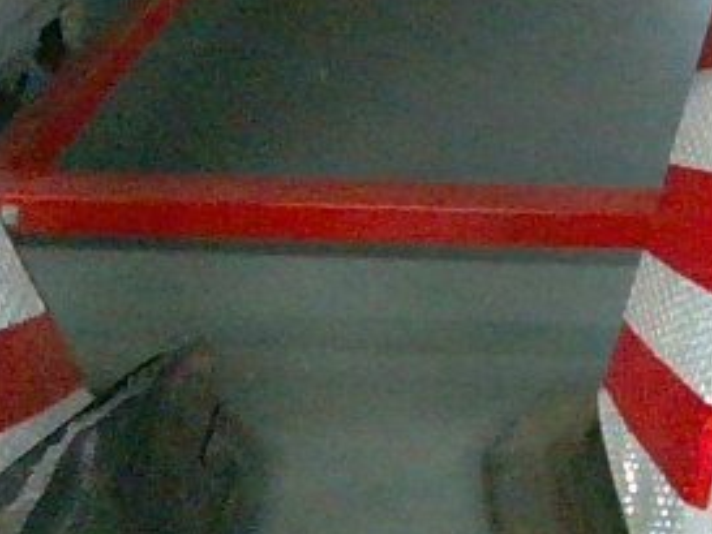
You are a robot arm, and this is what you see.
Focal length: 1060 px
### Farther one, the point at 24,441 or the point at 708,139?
the point at 24,441

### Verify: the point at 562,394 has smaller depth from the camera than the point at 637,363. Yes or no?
no

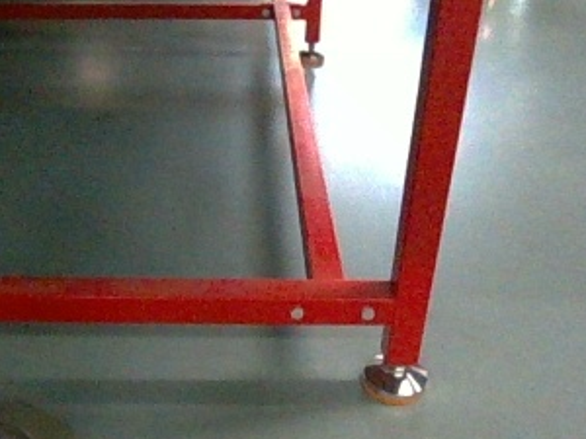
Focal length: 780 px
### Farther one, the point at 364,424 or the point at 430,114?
the point at 364,424

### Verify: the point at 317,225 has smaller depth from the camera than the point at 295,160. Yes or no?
yes

